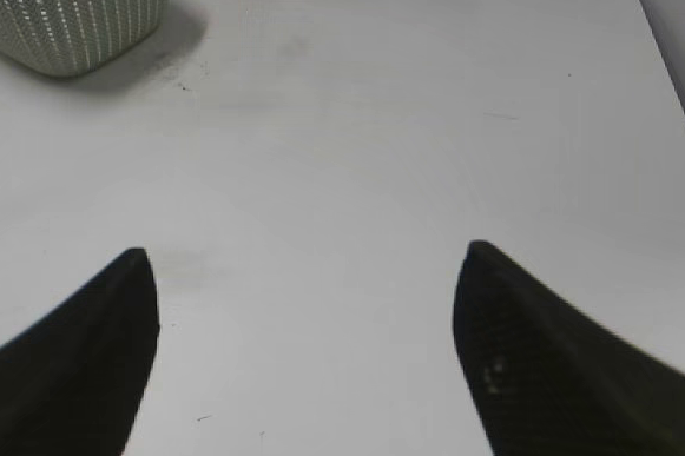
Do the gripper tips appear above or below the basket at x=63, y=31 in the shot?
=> below
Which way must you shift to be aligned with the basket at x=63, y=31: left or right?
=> left
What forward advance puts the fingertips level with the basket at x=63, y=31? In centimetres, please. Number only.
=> 29.0
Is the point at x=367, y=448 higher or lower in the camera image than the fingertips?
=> lower
